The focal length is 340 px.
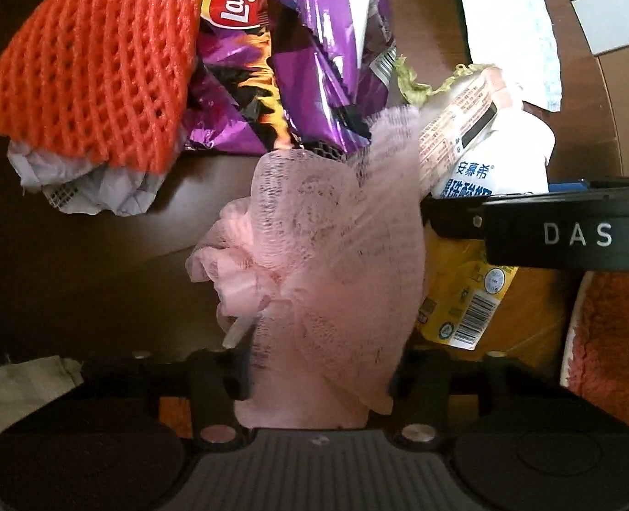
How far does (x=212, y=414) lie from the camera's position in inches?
2.56

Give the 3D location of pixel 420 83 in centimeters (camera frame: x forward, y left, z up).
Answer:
(15.7, -5.6, 9.1)

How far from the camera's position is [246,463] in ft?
0.17

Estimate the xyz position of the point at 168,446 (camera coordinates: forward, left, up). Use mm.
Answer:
(51, 27, -35)

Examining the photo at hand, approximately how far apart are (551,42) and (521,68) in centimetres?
5.3

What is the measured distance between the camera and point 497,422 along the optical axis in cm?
5.7

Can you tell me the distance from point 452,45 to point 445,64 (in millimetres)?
15

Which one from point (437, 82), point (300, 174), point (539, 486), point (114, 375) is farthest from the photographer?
point (437, 82)

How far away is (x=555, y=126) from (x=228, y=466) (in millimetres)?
253

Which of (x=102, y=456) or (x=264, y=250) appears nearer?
(x=102, y=456)

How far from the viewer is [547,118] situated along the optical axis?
17.6 cm

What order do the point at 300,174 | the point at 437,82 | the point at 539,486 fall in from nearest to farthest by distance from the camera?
the point at 539,486, the point at 300,174, the point at 437,82

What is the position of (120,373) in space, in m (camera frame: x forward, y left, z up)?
(0.078, 0.053, -0.032)

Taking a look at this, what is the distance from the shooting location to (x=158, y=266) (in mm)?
153

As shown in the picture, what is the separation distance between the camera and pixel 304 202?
124 millimetres

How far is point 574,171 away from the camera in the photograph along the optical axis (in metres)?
0.19

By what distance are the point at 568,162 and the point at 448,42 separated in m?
0.12

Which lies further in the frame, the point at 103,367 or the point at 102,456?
the point at 103,367

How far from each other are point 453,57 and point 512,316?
0.550 feet

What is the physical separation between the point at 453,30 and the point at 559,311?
0.692 ft

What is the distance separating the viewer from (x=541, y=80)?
0.548 ft

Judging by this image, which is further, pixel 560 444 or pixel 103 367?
pixel 103 367

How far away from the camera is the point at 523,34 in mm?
158
